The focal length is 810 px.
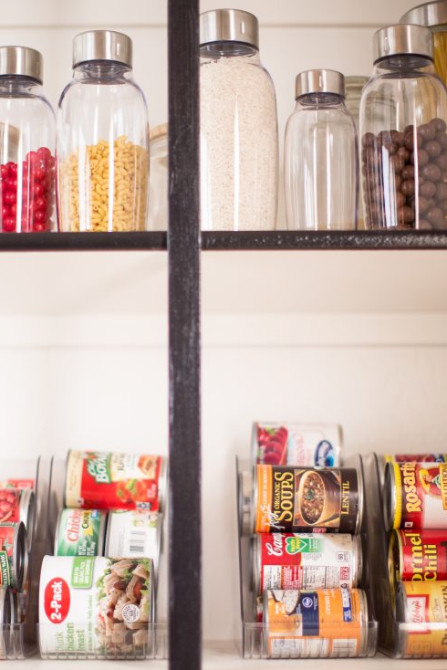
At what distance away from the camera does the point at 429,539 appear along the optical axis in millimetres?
999

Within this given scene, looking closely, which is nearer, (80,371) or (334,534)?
(334,534)

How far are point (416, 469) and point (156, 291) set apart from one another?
0.41 metres

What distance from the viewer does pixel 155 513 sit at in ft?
3.44

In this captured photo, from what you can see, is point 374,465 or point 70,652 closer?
point 70,652

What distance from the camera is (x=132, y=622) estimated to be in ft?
3.03

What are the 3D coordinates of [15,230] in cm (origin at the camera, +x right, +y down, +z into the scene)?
(-26, -13, 101)

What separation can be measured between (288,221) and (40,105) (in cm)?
36

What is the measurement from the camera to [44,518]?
1.10 m

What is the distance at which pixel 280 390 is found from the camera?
1258 millimetres

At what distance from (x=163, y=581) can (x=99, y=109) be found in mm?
659

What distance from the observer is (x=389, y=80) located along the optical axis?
105cm

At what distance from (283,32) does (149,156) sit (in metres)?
0.42

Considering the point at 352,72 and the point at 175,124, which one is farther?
the point at 352,72

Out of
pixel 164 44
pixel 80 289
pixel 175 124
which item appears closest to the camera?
pixel 175 124

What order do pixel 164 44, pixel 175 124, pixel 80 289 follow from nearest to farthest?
pixel 175 124 < pixel 80 289 < pixel 164 44

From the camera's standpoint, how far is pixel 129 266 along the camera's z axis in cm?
96

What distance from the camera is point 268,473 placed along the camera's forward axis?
40.0 inches

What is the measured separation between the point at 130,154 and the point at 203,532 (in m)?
0.57

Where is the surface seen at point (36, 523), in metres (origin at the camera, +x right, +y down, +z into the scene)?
(-0.25, 0.26, 1.08)

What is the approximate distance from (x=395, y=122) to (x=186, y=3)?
305 millimetres

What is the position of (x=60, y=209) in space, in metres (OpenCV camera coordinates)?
(-0.20, -0.16, 1.01)

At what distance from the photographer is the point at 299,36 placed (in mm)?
1329
